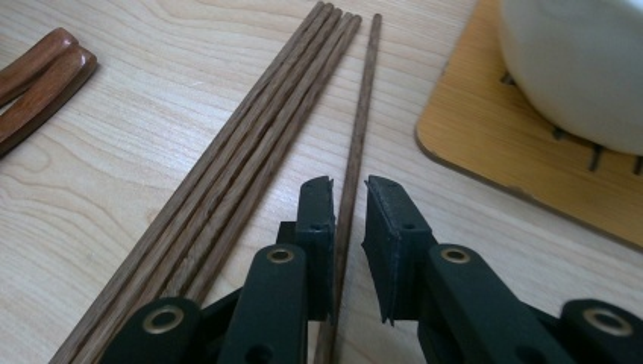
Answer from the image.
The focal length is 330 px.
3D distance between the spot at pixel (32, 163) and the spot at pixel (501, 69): 20.9 cm
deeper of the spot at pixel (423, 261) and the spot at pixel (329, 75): the spot at pixel (329, 75)
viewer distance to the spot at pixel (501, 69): 14.6 cm
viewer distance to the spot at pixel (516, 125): 13.5 cm
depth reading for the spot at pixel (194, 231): 12.3 cm
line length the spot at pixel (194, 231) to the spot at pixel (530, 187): 12.8 cm
